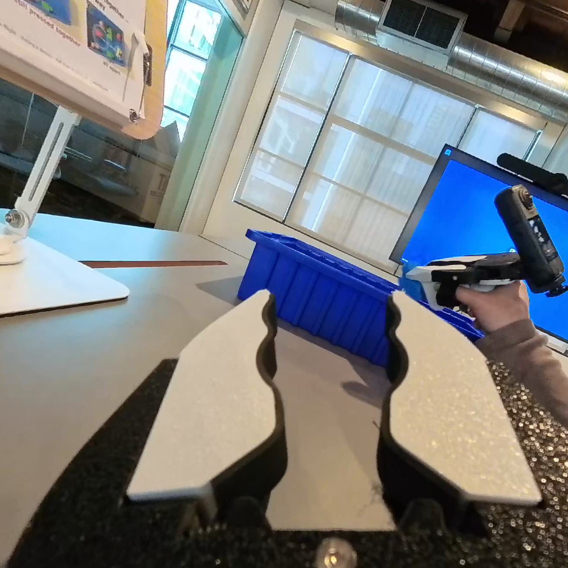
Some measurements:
The point at x=446, y=365 is less than 20 centimeters from camera, true? Write 1 for yes and 0 for no. 1
Compute the depth of the point at x=412, y=403 in camera coordinates. Use cm. Round it. Just the number. 7
Give me the depth of the point at x=258, y=173. Use cm. Round it. Just the number. 458
Depth reading at the point at x=254, y=494 (cm)? Round it. Just the number. 7
the depth at the point at x=226, y=189 (cm)? Round it. Just the number. 461
Give me the range from the camera to the point at x=307, y=249. Use cm. Round it. Just the number. 75
